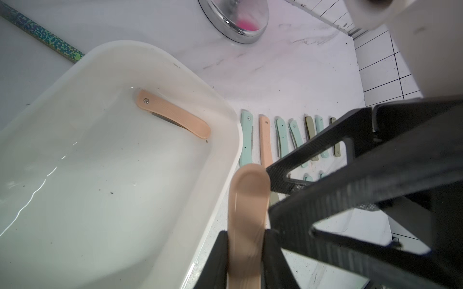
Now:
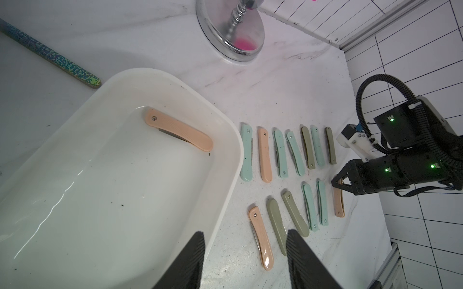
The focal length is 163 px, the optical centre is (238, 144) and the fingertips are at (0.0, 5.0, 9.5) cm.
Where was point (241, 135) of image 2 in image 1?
[241, 122]
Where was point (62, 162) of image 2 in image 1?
[42, 144]
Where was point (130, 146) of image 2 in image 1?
[119, 130]
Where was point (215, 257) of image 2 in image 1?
[210, 248]
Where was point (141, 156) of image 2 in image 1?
[132, 141]
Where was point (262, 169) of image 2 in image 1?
[263, 159]
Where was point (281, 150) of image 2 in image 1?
[283, 140]
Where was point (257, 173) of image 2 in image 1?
[257, 163]
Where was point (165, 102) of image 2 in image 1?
[158, 83]
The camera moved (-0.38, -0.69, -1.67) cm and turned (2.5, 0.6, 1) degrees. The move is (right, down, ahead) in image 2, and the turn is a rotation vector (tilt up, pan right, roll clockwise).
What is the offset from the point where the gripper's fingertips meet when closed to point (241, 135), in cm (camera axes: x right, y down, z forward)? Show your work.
Same point in image 1: (241, 122)
Lens distortion: small
Corrected for the turn = (241, 122) rotated by (-2.5, -0.6, -1) degrees = (239, 129)
Parallax in y = 129 - 135 = -6 px, too small to triangulate
Depth by eye ~ 29.9 cm
Right of the camera = (x - centre x) * depth / focal length = (241 - 238) * 29.9 / 163 = 0.6 cm
Down from the camera = (y - centre y) * depth / focal length = (135 - 144) * 29.9 / 163 = -1.7 cm
Offset = (right, down, depth) - fingertips = (0.6, -1.7, 29.9) - (0.0, 5.0, 9.5) = (0.6, -6.7, 20.4) cm
Would closing now pinch that exact spot? no
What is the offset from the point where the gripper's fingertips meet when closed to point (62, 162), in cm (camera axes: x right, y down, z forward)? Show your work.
Same point in image 1: (42, 144)
Lens distortion: small
Corrected for the turn = (42, 144) rotated by (-2.5, -0.6, -1) degrees = (38, 155)
Parallax in x = 38 - 62 = -24 px
Pixels from centre = 38 - 238 = -200 px
Depth = (focal length * move right - pixels from centre * move ahead) / parallax = (163 * (-0.38) - (-200) * (-1.67)) / (-24) = (-61.94 - 334) / (-24) = -395.94 / (-24) = 16.5 cm
Right of the camera = (x - centre x) * depth / focal length = (62 - 238) * 16.5 / 163 = -17.8 cm
Down from the camera = (y - centre y) * depth / focal length = (162 - 144) * 16.5 / 163 = 1.8 cm
Offset = (right, down, depth) - fingertips = (-17.8, 1.8, 16.5) - (0.0, 5.0, 9.5) = (-17.8, -3.2, 7.0) cm
Would closing now pinch that exact spot? no
